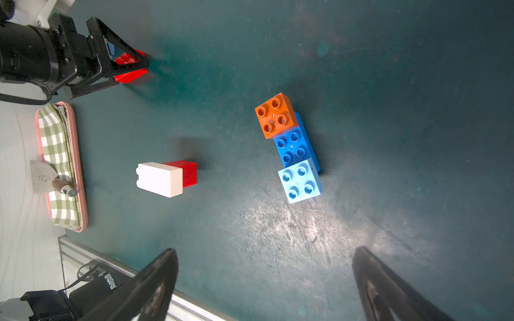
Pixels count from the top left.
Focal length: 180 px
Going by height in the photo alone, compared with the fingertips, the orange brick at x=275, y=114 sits higher.
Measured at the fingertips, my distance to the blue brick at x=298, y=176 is 4 inches.
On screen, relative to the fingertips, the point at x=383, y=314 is lower.
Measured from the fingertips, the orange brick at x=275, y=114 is 5 inches away.
